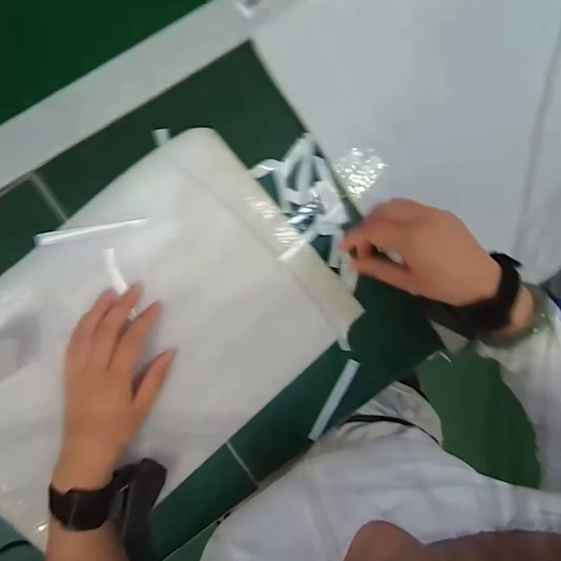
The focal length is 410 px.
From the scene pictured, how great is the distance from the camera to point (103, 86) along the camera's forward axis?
0.414m

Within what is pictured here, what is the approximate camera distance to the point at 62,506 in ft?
1.171

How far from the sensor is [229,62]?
43.1 centimetres

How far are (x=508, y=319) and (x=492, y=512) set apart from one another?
0.492 ft

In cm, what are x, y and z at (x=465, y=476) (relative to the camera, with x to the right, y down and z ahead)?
(14.1, 14.9, 31.2)

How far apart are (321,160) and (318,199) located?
0.042m

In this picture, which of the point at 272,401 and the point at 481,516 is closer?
the point at 481,516

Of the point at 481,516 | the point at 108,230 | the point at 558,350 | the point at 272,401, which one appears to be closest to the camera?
the point at 481,516

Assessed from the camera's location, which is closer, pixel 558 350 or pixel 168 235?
pixel 558 350

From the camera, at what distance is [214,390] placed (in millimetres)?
432

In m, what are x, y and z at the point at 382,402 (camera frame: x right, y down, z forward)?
(0.131, 0.157, 0.525)

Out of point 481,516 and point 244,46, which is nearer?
point 481,516

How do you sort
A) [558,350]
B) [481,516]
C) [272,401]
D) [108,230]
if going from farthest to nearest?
[272,401], [108,230], [558,350], [481,516]

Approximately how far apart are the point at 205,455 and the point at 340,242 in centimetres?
26.6

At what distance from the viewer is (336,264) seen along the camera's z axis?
447mm

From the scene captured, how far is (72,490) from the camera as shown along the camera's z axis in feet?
1.173

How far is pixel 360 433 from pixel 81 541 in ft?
0.948

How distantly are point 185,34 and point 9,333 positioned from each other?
0.345m

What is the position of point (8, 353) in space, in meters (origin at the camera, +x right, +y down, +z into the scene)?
(-0.259, 0.070, 0.390)

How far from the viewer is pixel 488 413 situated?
520 millimetres

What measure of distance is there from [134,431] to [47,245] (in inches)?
7.66

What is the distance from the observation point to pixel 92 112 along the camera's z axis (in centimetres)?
42.1

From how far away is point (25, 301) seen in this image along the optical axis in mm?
393
